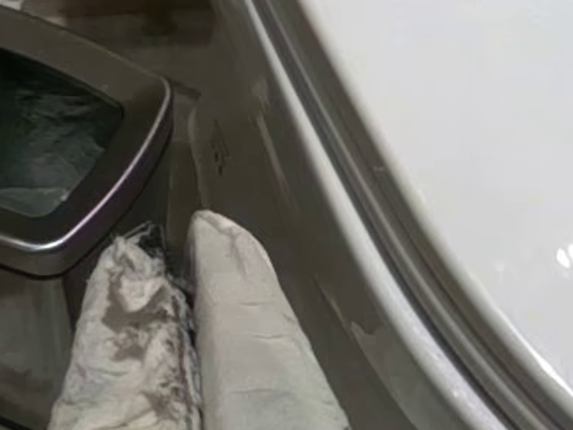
Operator: How far away from the viewer does the spot at pixel (108,175) sit? Use millimetres.
Robot: I'd say 630 mm.
Operator: So how far away from us is the spot at pixel (436,335) in this picture? Use millimetres.
Robot: About 431 mm from the camera.
Operator: How far away does the spot at pixel (18,89) sit from the point where this was shot? Use millimetres.
Robot: Looks like 722 mm.
Operator: The spot at pixel (108,175) to the spot at pixel (436,335), how far? Use millimetres.
Robot: About 280 mm, straight-line.
